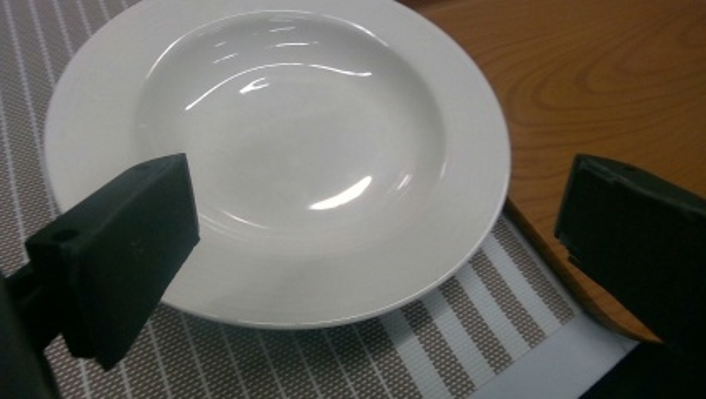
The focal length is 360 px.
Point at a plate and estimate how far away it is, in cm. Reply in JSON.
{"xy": [322, 103], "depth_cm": 21.2}
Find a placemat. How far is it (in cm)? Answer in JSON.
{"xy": [427, 351], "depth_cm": 16.1}
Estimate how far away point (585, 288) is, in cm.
17.6
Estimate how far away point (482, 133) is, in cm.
18.8
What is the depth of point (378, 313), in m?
0.131
